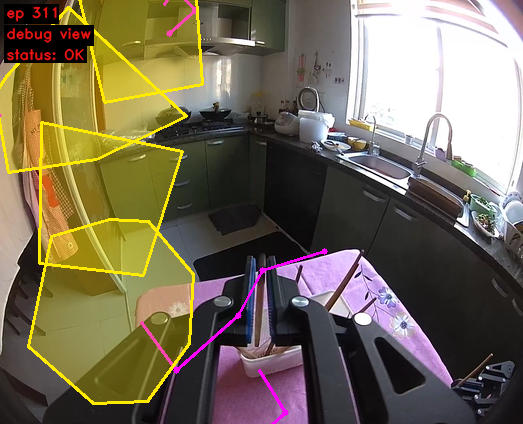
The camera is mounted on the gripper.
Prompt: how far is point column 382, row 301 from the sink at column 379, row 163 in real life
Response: ~101.8 cm

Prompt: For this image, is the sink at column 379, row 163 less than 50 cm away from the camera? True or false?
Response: false

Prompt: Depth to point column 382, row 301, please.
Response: ~37.9 cm

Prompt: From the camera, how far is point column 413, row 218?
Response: ~66.3 cm

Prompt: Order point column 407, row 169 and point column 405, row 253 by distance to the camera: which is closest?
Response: point column 405, row 253

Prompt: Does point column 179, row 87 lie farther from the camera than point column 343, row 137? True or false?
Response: true

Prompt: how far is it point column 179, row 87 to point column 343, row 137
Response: ~156.2 cm

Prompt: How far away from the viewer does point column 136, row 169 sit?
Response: ~130.1 cm

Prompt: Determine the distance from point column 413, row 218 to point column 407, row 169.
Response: ~51.6 cm

